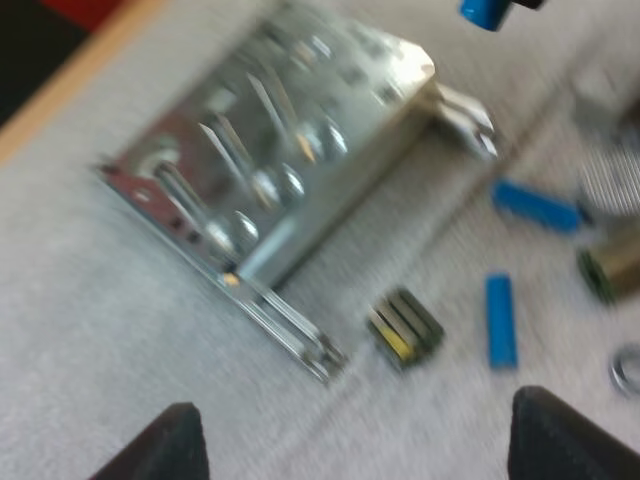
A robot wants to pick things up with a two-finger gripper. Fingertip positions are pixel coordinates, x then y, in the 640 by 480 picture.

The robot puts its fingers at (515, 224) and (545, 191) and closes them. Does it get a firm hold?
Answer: Yes

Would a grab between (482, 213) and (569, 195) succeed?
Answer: No

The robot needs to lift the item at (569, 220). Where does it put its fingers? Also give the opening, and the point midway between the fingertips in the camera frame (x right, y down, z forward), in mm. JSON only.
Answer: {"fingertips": [[522, 228], [548, 189]], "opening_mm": 38, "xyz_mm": [148, -31, 445]}

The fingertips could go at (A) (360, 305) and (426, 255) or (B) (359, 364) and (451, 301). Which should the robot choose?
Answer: B

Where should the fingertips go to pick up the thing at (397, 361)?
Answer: [[371, 360], [440, 307]]

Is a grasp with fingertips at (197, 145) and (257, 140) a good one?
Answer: Yes

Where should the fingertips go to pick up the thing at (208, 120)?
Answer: [[206, 157], [247, 128]]

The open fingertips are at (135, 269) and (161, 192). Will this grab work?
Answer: No

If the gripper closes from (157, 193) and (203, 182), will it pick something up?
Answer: Yes

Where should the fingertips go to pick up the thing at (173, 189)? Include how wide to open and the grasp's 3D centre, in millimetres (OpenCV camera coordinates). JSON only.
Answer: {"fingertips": [[160, 205], [202, 177]], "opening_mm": 38, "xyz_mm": [-114, -45, 461]}

